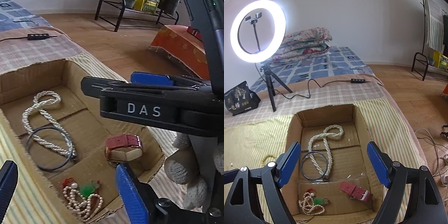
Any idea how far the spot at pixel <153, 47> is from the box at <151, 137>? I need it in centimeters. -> around 154.0 cm
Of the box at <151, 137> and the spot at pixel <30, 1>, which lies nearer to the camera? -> the box at <151, 137>
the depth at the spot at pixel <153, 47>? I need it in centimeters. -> around 164.7 cm
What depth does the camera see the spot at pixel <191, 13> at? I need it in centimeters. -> around 9.8 cm
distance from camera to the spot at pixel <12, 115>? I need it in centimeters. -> around 27.9 cm
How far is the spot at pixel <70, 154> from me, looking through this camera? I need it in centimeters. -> around 26.3 cm
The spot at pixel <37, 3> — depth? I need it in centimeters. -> around 147.4 cm
